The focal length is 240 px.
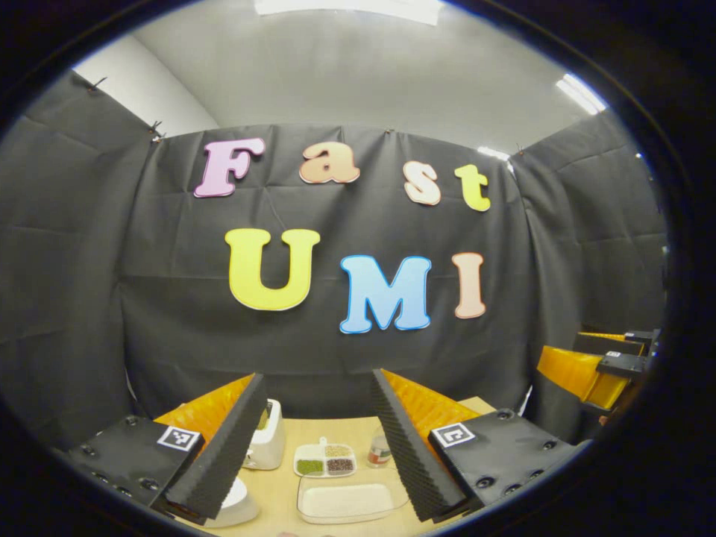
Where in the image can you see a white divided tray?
(325, 459)

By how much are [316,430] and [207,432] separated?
73.4 centimetres

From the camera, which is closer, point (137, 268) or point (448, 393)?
point (137, 268)

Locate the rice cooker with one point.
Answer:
[234,507]

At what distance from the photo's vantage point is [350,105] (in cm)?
173.6

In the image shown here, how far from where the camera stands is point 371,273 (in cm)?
75.1

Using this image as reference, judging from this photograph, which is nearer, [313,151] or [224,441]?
[224,441]

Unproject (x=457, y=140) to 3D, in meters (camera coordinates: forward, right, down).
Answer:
(2.035, 1.132, -1.510)

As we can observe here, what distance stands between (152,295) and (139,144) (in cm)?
72.1

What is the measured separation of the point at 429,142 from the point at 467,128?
5.282ft

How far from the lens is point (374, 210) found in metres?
0.769

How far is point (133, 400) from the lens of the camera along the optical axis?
1.559 feet

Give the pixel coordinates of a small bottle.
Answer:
(380, 450)

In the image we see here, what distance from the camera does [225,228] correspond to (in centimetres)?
66.0

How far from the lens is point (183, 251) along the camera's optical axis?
2.018 feet

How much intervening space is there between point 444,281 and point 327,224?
0.459 m

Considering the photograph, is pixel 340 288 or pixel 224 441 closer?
pixel 224 441

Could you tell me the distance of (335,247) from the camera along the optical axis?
74.0 centimetres

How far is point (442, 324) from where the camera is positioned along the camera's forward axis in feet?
2.586

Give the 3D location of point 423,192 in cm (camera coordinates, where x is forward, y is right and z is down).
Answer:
(80.9, 24.7, -30.8)

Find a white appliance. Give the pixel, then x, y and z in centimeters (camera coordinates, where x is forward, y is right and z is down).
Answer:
[268, 446], at (36.0, -17.3, 45.4)
